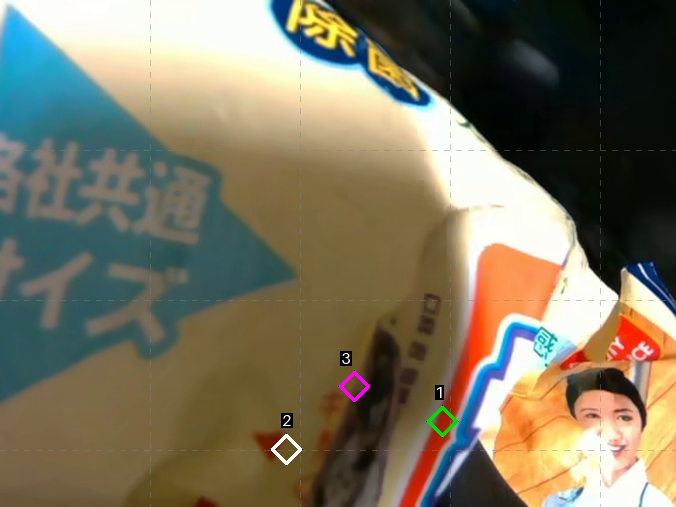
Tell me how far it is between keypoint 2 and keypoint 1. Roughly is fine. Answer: approx. 2 cm
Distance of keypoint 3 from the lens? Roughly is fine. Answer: approx. 7 cm
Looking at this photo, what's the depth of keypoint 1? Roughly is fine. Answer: approx. 6 cm
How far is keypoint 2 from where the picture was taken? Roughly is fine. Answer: approx. 6 cm
